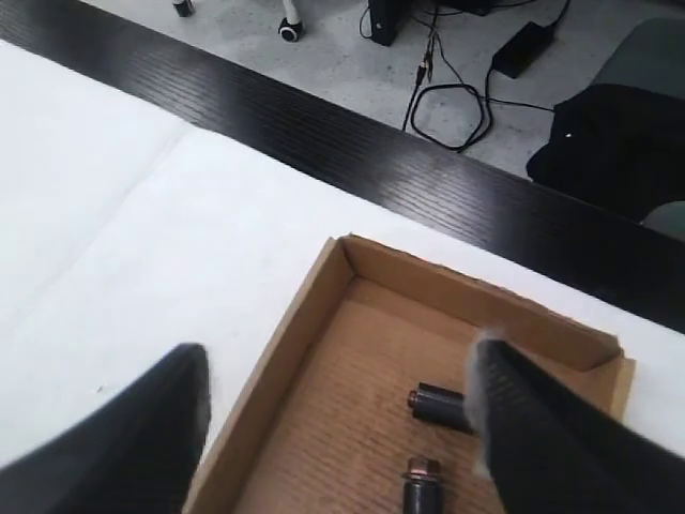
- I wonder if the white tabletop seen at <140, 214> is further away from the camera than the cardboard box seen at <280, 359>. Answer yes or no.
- yes
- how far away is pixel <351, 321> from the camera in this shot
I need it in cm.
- 30.6cm
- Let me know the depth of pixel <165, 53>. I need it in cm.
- 44.5cm
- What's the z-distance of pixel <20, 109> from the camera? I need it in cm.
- 42.7cm
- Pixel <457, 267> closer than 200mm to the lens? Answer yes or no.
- no
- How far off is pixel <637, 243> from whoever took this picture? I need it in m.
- 0.315m
